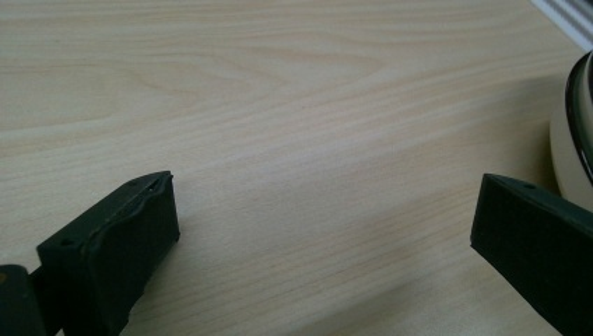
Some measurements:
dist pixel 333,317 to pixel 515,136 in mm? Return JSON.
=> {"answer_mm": 128}
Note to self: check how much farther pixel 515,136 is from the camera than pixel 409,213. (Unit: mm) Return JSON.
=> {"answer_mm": 32}
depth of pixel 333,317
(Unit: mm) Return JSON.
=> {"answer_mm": 94}
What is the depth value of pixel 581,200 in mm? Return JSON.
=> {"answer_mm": 102}
